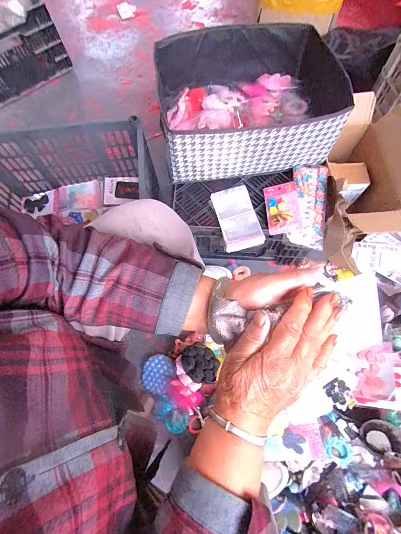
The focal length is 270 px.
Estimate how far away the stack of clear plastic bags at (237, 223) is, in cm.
68.9
